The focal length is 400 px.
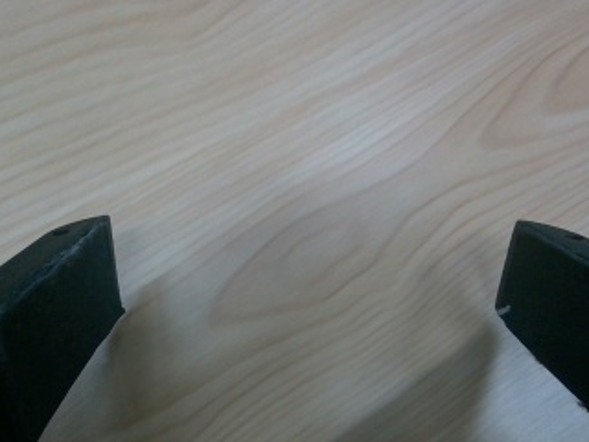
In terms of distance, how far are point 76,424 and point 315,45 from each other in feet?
0.457

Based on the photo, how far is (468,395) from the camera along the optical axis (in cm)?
10.2

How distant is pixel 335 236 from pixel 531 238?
0.161 feet

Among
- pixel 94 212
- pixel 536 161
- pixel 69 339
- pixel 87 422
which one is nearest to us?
pixel 69 339

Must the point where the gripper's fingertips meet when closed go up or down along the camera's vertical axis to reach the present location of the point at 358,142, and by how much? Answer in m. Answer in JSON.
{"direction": "up", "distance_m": 0.032}

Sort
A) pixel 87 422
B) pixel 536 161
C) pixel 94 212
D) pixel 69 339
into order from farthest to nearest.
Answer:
1. pixel 536 161
2. pixel 94 212
3. pixel 87 422
4. pixel 69 339

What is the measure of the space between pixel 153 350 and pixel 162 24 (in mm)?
119

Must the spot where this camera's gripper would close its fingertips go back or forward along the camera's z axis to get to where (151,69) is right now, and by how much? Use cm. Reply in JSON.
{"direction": "forward", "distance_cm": 2.4}

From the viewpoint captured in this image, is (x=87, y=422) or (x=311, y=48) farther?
(x=311, y=48)

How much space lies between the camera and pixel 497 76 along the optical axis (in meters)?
0.144

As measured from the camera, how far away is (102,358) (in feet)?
0.318

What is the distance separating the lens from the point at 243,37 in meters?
0.147

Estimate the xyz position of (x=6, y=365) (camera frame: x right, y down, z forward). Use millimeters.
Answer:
(-42, 21, 55)

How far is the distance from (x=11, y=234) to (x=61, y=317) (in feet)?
0.188

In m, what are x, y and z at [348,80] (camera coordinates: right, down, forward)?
(0.019, -0.049, 0.140)

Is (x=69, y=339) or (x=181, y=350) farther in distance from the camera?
(x=181, y=350)

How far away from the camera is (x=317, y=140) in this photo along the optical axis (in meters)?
0.131

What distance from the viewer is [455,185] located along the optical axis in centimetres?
12.8

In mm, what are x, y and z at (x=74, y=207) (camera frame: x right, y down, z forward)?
(-64, -4, 111)

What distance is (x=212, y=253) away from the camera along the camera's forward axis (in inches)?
4.37

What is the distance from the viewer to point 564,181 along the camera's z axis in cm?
13.1

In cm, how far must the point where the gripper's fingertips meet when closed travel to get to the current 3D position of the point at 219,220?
2.6

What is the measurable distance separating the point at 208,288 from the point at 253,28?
100mm

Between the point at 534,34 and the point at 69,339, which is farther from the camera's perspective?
the point at 534,34

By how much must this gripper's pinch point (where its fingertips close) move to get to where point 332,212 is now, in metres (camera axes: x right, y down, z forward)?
(0.008, -0.009, 0.007)

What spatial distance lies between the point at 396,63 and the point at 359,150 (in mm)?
40

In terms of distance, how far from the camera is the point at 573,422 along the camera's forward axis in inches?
4.04
